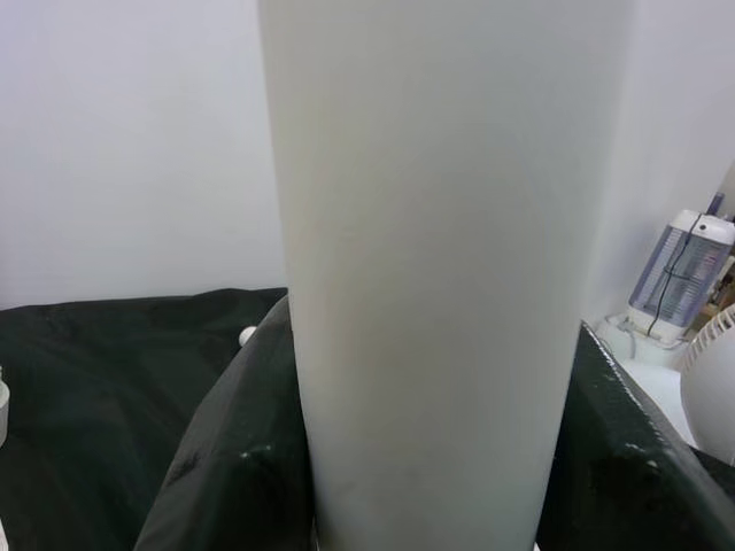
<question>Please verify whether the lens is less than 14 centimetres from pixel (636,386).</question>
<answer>yes</answer>
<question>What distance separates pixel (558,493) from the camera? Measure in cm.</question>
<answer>6.1 centimetres.</answer>
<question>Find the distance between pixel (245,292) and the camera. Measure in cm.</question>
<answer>About 61.7 centimetres from the camera.</answer>
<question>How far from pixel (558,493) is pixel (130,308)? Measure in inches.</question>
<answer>21.5 inches</answer>
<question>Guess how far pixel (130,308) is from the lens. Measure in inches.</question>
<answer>It's roughly 20.4 inches from the lens.</answer>
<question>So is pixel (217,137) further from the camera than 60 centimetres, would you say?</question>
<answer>no</answer>
